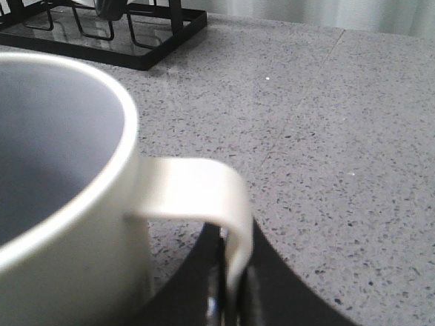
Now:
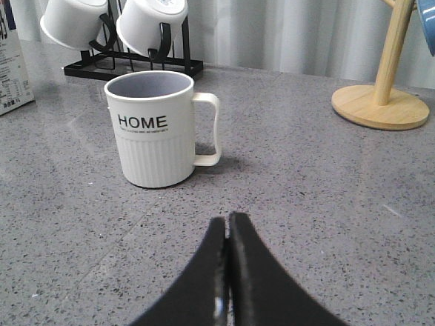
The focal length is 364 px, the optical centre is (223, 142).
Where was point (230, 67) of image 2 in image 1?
[252, 21]
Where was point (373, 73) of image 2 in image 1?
out of view
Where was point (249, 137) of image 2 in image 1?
[306, 210]
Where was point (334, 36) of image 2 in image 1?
out of view
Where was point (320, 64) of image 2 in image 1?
[407, 12]
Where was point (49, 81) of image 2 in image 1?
out of view
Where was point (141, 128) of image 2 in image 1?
out of view
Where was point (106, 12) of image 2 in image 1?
out of view
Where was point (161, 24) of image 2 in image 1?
out of view
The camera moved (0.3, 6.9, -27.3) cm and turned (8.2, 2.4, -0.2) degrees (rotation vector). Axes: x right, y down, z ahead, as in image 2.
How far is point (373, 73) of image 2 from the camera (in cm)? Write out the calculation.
Same point in image 1: out of view, so can't triangulate
Depth by eye ~ 65.9 cm
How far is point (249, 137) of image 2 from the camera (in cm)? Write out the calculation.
Same point in image 1: (306, 210)
Lens distortion: small
Corrected for the turn = (306, 210) rotated by (-8.2, -2.4, 0.2) degrees = (293, 265)
Disparity in y = 265 - 137 = 128 px
Pixels from centre = 265 - 142 = 123 px
Depth = (focal length * move down - pixels from centre * move ahead) / disparity = (364 * 6.9 - 123 * (-27.3)) / 128 = (2511.6 - (-3357.9)) / 128 = 5869.5 / 128 = 45.9 cm
